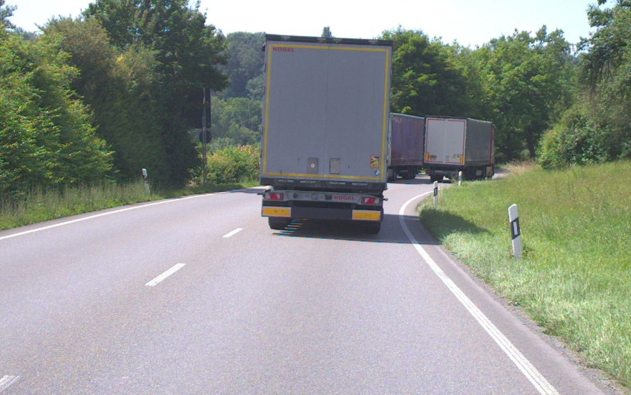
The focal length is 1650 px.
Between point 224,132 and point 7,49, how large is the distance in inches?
1037

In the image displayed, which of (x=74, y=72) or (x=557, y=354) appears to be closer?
(x=557, y=354)

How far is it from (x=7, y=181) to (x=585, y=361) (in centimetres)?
2626

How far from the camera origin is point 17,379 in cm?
1120

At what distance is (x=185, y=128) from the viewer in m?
68.0

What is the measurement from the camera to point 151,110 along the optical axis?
61390 mm

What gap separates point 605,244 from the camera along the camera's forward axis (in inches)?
1089

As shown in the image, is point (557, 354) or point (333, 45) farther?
point (333, 45)

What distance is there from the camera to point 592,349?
43.5 ft

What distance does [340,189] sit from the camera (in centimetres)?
3549

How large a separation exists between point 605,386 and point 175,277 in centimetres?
991

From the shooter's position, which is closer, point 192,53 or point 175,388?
point 175,388

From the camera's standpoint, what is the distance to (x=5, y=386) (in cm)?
1087

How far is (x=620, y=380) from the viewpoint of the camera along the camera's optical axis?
1159 centimetres

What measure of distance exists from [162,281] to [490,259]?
6.30 meters

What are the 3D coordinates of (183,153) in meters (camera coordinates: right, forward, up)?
(-5.41, 67.58, 1.81)

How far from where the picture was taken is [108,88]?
183ft

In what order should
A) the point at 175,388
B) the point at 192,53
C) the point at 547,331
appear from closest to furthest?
the point at 175,388
the point at 547,331
the point at 192,53

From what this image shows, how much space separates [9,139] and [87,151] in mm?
8465

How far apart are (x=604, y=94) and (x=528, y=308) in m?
57.8

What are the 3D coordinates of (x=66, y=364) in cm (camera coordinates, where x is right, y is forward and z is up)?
(-183, 1222, -122)

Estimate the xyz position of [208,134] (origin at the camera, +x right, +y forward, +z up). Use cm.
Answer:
(-473, 7287, 277)

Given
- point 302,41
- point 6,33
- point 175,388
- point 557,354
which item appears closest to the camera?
point 175,388
